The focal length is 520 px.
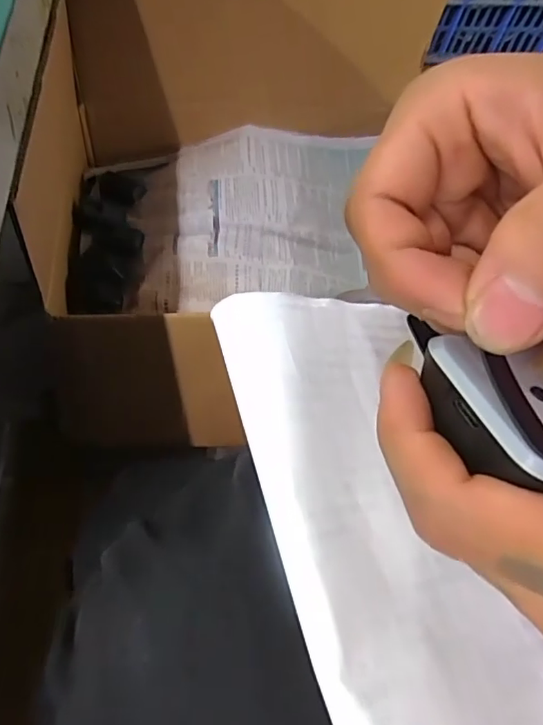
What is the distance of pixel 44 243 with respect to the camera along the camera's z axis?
33.08 inches

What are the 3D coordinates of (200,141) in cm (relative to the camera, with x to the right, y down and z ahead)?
(-11.2, -34.9, 78.2)

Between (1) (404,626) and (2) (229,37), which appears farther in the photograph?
(2) (229,37)

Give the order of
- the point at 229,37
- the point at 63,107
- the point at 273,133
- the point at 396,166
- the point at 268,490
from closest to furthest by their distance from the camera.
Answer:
1. the point at 396,166
2. the point at 268,490
3. the point at 229,37
4. the point at 63,107
5. the point at 273,133

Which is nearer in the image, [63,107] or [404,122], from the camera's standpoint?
[404,122]

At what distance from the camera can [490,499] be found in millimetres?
124

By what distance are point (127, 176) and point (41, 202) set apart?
18.1 cm

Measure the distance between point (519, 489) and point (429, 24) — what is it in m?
0.73

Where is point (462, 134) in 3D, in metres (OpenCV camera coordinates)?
(0.050, -0.061, 0.139)

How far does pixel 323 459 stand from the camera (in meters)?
0.18

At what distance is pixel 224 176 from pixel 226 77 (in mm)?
138

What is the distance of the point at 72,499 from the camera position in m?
0.90

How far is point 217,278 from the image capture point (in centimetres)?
71.9

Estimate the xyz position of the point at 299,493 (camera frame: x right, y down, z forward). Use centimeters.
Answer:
(0.7, 3.8, 16.4)

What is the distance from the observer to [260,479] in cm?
16.7

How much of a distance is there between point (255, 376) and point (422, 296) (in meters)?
0.07

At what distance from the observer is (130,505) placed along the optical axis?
0.94 m

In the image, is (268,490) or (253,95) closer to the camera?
(268,490)

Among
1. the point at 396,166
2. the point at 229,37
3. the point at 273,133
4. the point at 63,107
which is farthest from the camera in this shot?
the point at 273,133

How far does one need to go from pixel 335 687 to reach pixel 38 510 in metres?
0.84

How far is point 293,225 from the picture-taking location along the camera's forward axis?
0.73 meters

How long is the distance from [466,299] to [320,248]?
0.64 m

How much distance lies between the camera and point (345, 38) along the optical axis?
63.9cm
